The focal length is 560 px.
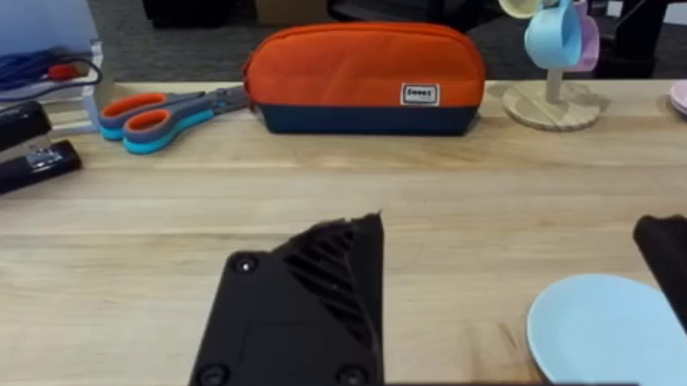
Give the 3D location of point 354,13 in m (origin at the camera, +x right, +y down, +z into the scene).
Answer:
(0.042, -0.657, 2.048)

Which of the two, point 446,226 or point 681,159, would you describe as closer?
point 446,226

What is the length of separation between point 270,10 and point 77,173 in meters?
2.810

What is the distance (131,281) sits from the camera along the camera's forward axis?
0.418 meters

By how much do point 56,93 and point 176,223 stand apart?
0.232 meters

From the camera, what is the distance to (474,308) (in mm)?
379

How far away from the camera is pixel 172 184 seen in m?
0.514

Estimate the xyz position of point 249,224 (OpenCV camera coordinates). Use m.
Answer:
(-0.076, 0.026, 0.463)

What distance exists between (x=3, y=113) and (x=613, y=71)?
143.8 centimetres

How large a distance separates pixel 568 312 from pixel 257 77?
1.187 feet

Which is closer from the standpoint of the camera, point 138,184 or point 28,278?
point 28,278

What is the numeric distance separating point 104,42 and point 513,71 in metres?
2.185

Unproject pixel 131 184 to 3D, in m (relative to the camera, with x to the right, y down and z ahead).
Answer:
(-0.188, -0.008, 0.517)

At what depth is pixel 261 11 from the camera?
317.4 cm

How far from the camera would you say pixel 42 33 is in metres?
0.621

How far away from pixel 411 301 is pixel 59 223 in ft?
0.974

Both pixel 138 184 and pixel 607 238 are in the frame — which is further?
pixel 138 184

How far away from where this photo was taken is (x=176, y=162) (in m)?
0.542

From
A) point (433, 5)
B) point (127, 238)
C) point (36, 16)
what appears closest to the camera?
point (127, 238)

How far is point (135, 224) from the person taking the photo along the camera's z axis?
1.543 feet

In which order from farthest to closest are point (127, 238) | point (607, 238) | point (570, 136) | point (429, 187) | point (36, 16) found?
point (36, 16), point (570, 136), point (429, 187), point (127, 238), point (607, 238)

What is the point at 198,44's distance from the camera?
3.096m

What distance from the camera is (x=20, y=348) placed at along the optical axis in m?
0.375
